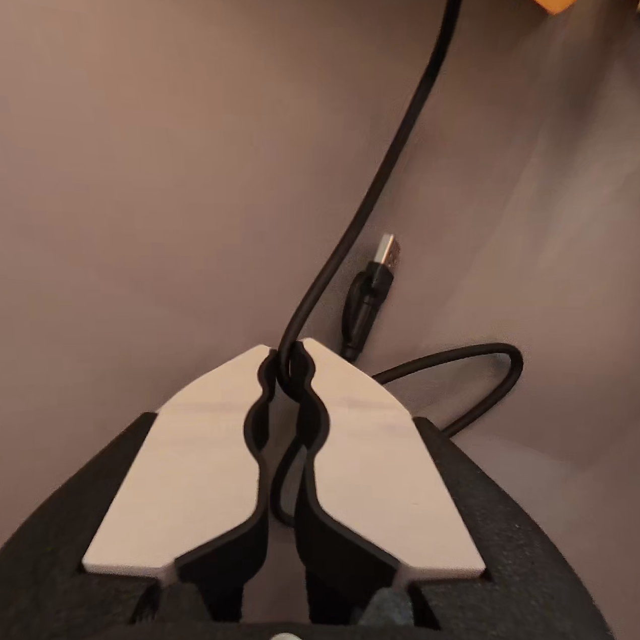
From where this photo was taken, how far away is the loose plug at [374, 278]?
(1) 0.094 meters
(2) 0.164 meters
(2) 0.164 meters
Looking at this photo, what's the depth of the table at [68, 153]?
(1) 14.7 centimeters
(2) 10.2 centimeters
(1) 14.7 centimeters
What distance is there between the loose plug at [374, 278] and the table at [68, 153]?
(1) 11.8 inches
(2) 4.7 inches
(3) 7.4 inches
(2) 4.7 inches
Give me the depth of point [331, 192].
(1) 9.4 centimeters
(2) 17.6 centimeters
(2) 17.6 centimeters
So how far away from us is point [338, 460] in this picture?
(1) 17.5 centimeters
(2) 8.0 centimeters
(2) 8.0 centimeters
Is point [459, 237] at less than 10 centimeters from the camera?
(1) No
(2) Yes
(1) No
